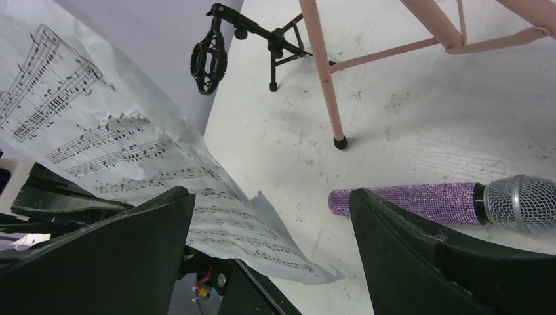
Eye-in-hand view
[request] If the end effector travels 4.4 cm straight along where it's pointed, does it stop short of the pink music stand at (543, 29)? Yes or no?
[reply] Yes.
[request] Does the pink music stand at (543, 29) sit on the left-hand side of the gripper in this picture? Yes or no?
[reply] No.
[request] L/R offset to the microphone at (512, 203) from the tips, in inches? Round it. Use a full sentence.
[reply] In the left-right direction, the microphone at (512, 203) is displaced from the claw by 8 in right.
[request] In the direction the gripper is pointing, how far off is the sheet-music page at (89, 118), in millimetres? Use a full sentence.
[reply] Ignoring sideways offset, the sheet-music page at (89, 118) is ahead of the fingertips along the gripper's pointing direction by 21 mm.
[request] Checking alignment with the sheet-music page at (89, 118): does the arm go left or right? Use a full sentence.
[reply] The sheet-music page at (89, 118) is positioned to the gripper's left.
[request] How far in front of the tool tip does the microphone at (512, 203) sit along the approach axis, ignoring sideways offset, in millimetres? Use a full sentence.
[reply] In the pointing direction, the distance still to close between the jaws and the microphone at (512, 203) is 39 mm.
